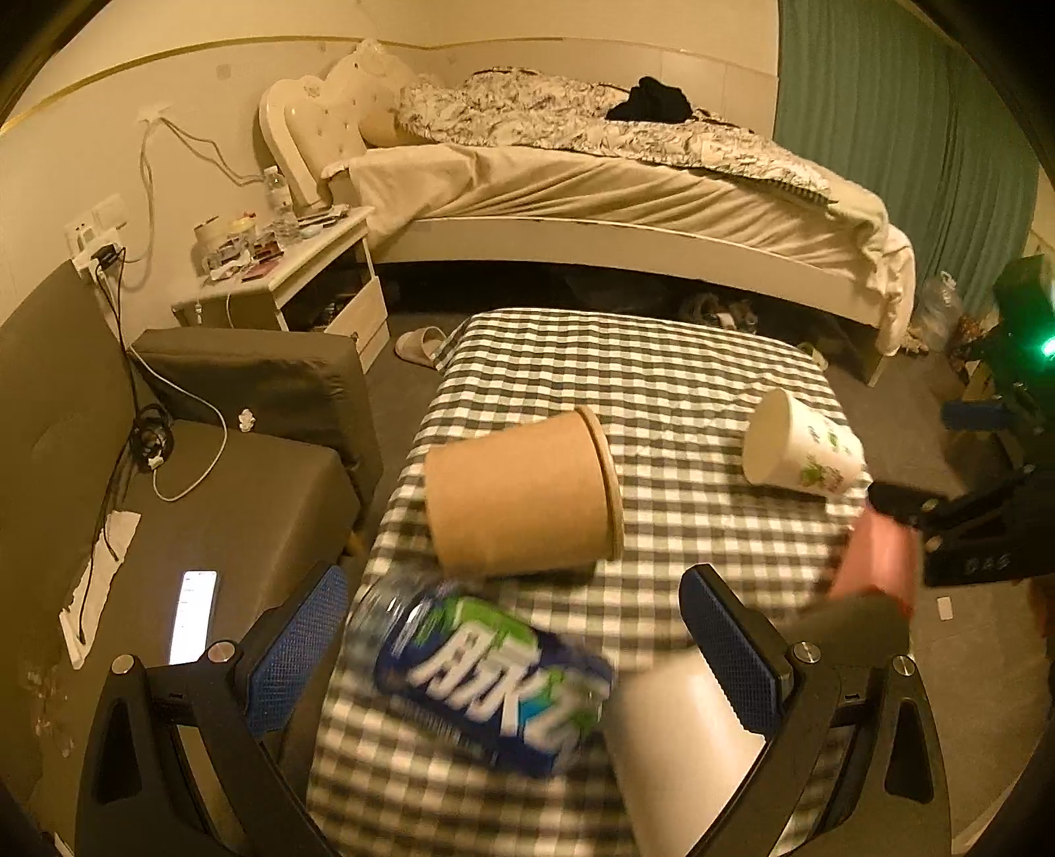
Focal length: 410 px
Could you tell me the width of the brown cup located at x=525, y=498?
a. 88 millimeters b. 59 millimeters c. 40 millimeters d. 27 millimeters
a. 88 millimeters
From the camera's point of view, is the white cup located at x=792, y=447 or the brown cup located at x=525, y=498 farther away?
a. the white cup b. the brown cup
a. the white cup
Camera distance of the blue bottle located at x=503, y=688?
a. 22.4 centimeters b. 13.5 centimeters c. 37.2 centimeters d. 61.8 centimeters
b. 13.5 centimeters
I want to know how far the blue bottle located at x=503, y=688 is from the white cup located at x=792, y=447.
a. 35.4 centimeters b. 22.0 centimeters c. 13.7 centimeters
b. 22.0 centimeters
